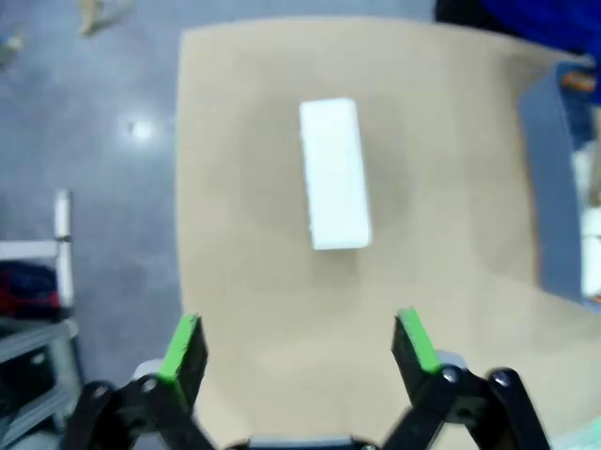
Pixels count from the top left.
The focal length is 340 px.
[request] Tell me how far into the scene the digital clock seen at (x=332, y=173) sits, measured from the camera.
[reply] 28.5 centimetres
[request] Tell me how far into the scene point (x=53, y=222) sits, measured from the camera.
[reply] 112.3 centimetres
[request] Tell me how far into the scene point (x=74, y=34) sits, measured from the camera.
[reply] 112.8 centimetres
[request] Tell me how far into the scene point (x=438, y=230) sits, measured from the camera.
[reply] 35.9 centimetres
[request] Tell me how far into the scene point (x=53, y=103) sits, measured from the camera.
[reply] 112.4 centimetres
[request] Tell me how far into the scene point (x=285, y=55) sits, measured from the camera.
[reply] 35.9 centimetres
